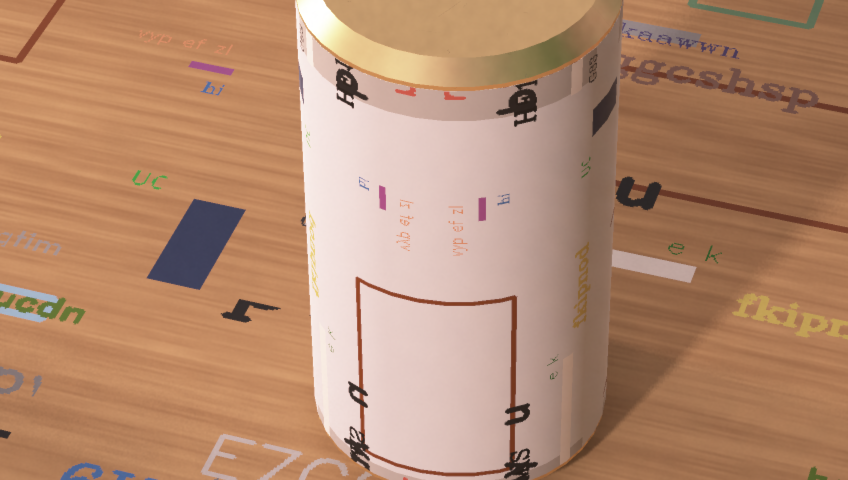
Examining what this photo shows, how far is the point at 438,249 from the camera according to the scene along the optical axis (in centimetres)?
58.7

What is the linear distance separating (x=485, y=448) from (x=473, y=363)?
2.6 centimetres

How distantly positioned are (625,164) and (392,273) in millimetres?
144

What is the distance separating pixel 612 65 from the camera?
0.581m

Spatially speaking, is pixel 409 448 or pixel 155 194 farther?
pixel 155 194

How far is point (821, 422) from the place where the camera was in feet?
2.151

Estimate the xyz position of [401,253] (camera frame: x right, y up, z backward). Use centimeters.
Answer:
(-0.5, -0.3, -59.0)

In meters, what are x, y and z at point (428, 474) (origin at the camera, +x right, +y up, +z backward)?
(0.001, -0.051, -0.631)

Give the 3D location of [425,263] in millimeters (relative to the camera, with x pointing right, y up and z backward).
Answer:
(0, -5, -590)

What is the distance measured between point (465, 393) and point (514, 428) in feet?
0.054

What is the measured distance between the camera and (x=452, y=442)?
623mm

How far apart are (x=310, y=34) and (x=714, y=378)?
0.486 feet

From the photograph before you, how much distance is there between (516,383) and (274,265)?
103 millimetres

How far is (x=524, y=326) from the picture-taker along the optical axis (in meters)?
0.604

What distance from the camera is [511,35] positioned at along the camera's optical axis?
0.564 m

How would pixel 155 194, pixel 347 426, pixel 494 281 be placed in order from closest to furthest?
pixel 494 281
pixel 347 426
pixel 155 194

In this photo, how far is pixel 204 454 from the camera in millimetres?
650

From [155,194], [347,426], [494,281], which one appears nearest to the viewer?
[494,281]

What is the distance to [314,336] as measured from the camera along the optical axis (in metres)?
0.636

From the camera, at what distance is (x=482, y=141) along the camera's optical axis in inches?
22.36

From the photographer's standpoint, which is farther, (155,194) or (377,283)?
(155,194)
